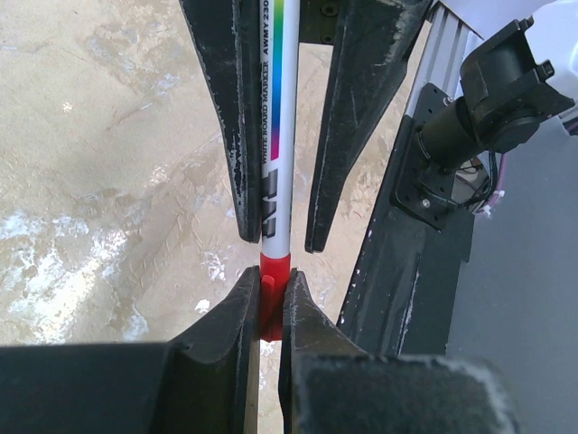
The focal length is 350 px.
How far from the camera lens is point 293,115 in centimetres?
10.2

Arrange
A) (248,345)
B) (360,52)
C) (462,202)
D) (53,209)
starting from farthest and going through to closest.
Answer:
(462,202)
(53,209)
(248,345)
(360,52)

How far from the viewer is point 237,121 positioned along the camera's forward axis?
0.095 m

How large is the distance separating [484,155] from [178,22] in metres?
0.375

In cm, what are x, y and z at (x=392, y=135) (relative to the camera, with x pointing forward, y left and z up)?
(41.1, -11.4, 9.9)

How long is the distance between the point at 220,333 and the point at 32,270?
7.83 inches

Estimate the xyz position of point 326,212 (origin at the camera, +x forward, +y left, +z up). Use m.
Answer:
(0.105, -0.009, 0.002)

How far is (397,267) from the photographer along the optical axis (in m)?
0.340

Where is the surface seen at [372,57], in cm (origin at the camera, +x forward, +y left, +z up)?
(8.1, -1.8, 3.7)

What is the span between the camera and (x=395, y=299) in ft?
1.071

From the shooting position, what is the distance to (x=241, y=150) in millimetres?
99

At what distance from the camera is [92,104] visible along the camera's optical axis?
27.0 cm

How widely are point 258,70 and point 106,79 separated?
0.814 ft

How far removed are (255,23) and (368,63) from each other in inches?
1.18

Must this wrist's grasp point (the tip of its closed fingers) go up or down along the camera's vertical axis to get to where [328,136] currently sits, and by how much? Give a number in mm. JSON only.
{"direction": "up", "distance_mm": 46}

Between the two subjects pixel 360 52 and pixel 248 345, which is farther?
pixel 248 345

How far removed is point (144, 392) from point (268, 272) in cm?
8.7

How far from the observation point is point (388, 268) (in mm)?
336

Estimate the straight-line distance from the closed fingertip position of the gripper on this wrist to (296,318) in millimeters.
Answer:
51

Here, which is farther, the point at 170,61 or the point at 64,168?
the point at 170,61

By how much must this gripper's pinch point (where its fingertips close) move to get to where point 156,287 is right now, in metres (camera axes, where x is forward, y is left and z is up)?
(0.099, 0.089, -0.024)

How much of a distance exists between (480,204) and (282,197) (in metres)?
0.384

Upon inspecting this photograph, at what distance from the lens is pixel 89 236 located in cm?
24.0

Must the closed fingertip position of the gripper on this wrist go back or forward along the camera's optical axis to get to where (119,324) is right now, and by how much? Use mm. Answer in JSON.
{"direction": "forward", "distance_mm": 82}

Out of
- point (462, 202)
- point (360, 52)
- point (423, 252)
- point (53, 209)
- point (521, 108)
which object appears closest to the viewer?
point (360, 52)

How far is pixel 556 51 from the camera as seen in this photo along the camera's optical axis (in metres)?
0.254

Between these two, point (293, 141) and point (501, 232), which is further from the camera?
point (501, 232)
